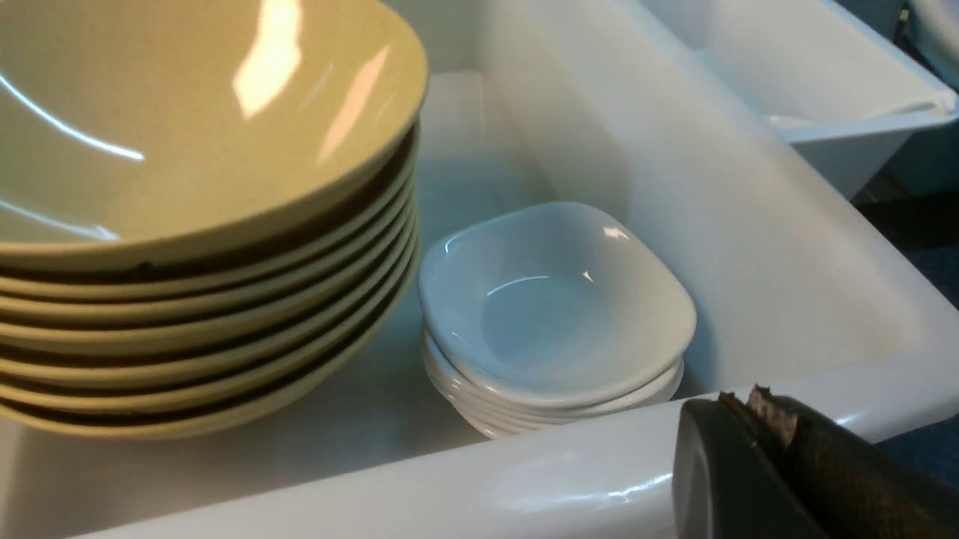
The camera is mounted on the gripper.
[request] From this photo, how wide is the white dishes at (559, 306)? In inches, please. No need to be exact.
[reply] 5 in
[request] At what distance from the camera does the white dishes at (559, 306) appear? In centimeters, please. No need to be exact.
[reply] 36 cm
